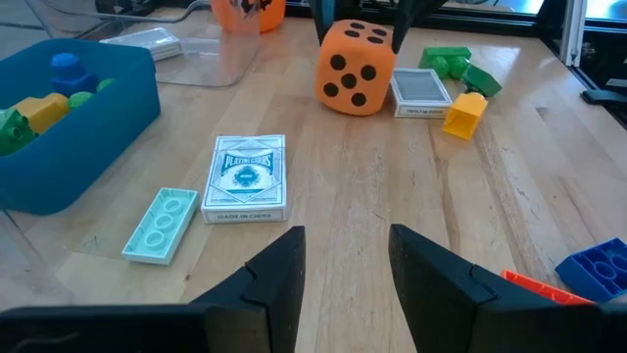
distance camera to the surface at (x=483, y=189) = 29.2 cm
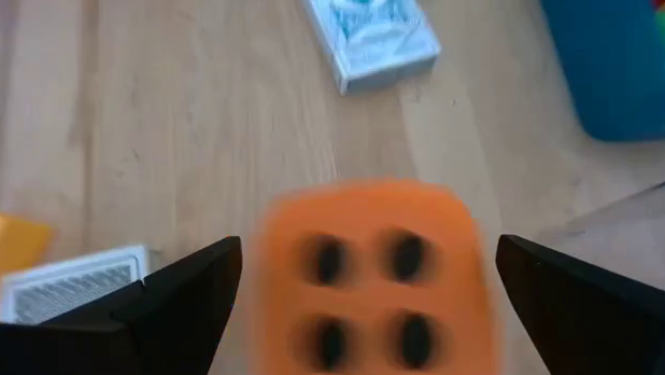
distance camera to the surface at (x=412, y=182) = 20.8 cm
